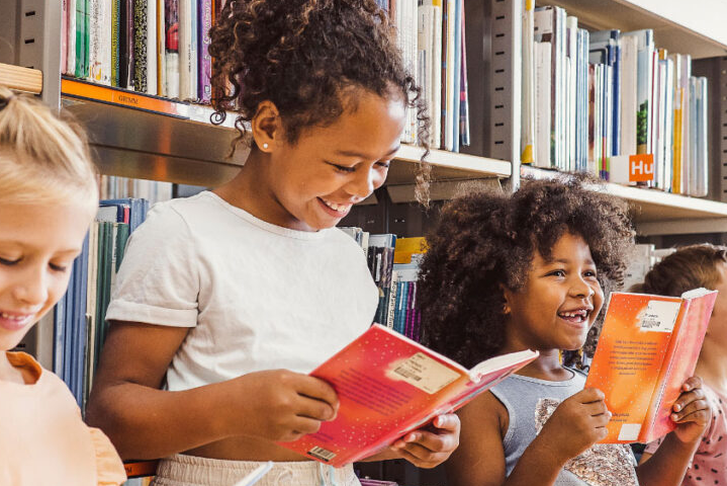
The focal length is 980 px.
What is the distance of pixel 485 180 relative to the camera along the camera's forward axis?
182 centimetres

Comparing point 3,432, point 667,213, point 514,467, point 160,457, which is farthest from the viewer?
point 667,213

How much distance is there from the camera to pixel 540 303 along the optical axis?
1.58m

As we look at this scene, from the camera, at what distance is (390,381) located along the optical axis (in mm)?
968

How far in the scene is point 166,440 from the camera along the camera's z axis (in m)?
1.06

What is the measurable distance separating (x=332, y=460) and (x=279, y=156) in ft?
1.24

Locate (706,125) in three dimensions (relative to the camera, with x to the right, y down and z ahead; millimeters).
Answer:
(889, -306, 2551)

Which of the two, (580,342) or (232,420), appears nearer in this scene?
(232,420)

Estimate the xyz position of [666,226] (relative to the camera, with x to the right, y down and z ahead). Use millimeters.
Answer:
(821, -45, 2662)

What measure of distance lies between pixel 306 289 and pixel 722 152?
1.71 m

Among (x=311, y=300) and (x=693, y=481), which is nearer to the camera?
(x=311, y=300)

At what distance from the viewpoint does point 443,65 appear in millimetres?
1747

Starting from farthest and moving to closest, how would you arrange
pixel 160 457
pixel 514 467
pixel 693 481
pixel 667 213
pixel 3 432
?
1. pixel 667 213
2. pixel 693 481
3. pixel 514 467
4. pixel 160 457
5. pixel 3 432

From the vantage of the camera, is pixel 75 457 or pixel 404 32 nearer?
pixel 75 457

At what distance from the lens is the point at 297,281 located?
1.25 m

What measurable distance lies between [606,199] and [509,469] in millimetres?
520

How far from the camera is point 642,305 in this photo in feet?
4.65

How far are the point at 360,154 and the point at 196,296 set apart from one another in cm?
26

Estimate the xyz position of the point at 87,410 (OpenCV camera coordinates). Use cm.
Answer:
(-32, 19, 113)

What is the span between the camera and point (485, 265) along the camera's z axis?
165 cm

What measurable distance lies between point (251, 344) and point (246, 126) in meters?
0.32

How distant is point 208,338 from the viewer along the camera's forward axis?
1151mm

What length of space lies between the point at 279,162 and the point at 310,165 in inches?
1.9
